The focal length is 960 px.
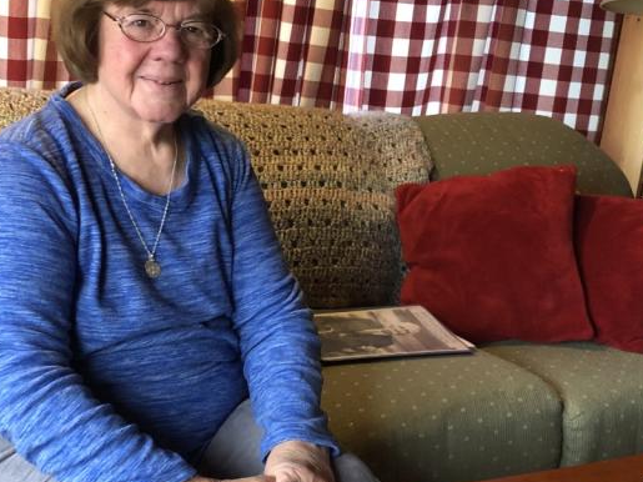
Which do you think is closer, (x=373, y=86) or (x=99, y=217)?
(x=99, y=217)

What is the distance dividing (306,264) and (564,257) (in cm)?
57

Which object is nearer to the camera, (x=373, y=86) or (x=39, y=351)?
(x=39, y=351)

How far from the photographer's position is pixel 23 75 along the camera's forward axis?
87.0 inches

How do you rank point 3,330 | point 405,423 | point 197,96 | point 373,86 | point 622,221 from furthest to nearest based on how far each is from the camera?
point 373,86 > point 622,221 > point 405,423 > point 197,96 > point 3,330

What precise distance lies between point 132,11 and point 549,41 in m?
1.90

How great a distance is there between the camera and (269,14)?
2494 millimetres

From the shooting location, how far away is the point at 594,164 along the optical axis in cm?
259

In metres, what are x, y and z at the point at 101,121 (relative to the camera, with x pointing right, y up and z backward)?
(-0.31, 0.17, -1.36)

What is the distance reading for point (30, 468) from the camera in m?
1.21

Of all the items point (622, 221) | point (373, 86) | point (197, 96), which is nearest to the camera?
point (197, 96)

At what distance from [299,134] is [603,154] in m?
0.95

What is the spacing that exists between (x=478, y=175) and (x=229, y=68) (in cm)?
101

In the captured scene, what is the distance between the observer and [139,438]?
116 cm

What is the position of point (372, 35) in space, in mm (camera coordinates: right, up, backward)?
(143, 574, -2683)

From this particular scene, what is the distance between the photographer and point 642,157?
2.97m

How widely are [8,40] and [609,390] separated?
59.5 inches

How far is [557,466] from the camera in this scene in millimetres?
1847

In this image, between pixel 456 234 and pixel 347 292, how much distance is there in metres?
0.29

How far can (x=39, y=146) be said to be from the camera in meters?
1.27

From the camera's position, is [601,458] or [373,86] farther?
[373,86]

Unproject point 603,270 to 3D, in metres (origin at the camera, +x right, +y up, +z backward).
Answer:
(0.62, -0.06, -2.14)

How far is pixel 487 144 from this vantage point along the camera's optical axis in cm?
245
